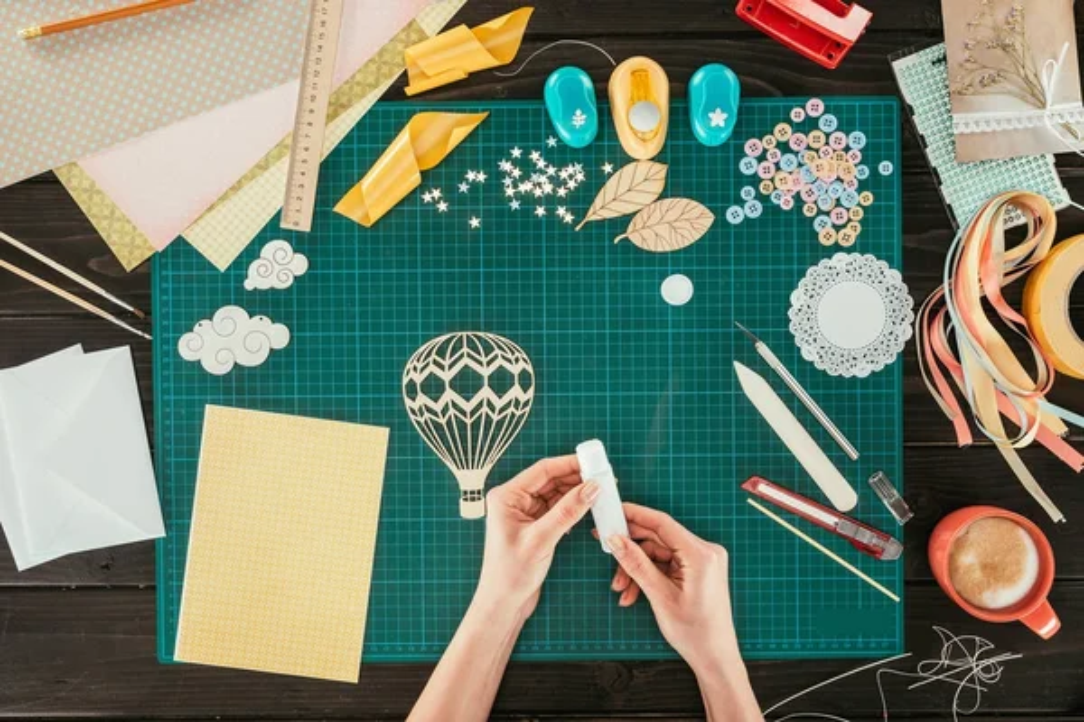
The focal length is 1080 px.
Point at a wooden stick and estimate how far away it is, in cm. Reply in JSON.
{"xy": [826, 551], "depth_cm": 86.5}
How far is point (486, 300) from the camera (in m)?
0.862
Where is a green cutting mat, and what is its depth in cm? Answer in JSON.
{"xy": [577, 374], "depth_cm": 86.3}
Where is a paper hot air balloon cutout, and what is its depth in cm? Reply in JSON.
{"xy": [468, 405], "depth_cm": 86.2}
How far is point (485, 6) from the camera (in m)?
0.851
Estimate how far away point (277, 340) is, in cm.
86.0
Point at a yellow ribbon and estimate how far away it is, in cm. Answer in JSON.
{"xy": [405, 163], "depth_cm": 84.4}
